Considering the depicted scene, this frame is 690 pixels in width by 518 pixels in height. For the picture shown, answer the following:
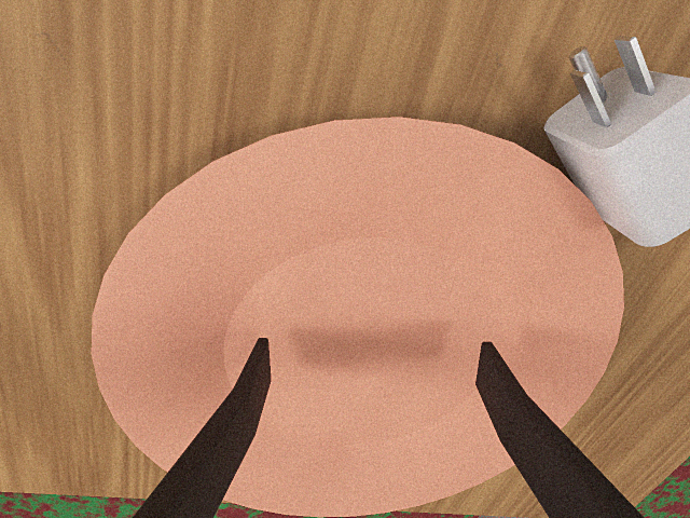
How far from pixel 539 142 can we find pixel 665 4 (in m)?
0.050

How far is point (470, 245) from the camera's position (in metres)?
0.154

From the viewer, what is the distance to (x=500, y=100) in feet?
0.441

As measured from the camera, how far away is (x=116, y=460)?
21.0 centimetres

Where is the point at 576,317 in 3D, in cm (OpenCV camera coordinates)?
(9.5, 2.4, 17.0)

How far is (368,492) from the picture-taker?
222 mm

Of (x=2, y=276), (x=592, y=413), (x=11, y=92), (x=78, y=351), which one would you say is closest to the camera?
(x=11, y=92)

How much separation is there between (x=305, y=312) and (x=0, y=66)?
122mm

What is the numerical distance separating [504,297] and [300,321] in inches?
3.32

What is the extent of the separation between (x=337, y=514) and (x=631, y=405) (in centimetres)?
17.0

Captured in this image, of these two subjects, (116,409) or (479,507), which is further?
(479,507)

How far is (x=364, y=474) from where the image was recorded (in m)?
0.218

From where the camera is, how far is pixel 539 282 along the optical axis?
0.162 meters

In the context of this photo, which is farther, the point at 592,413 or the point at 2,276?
the point at 592,413

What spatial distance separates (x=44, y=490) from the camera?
217 millimetres

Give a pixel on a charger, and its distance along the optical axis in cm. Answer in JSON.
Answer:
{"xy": [629, 144], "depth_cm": 10.7}

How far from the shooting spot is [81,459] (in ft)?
0.679

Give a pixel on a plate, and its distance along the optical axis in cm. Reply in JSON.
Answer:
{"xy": [358, 309], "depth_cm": 16.9}

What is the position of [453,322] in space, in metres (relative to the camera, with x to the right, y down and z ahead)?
(0.046, 0.027, 0.177)
